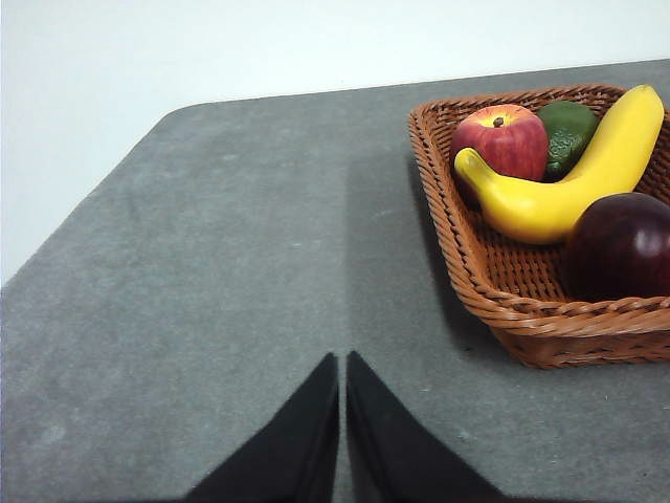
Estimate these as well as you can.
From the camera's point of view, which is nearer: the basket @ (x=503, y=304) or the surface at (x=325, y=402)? surface at (x=325, y=402)
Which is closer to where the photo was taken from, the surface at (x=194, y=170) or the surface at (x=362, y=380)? surface at (x=362, y=380)
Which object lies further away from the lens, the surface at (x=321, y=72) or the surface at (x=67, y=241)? surface at (x=321, y=72)
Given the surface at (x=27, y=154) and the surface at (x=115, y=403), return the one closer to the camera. surface at (x=115, y=403)
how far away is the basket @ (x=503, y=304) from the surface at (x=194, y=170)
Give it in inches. 15.6
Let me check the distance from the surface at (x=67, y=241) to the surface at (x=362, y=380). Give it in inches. 15.4
